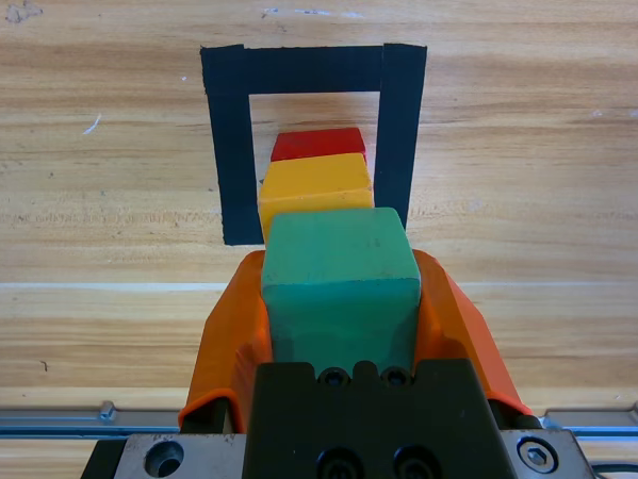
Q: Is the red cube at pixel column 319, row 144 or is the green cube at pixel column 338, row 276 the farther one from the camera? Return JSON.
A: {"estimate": "red cube"}
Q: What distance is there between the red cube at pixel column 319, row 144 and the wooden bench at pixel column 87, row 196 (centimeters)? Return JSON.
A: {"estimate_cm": 13.2}
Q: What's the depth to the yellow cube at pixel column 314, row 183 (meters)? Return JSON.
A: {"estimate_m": 0.147}
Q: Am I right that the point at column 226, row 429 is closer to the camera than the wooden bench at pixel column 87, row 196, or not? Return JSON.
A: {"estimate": true}
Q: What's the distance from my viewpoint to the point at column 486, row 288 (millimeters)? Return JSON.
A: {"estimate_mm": 256}
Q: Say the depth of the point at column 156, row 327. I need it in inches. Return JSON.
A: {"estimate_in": 10.6}
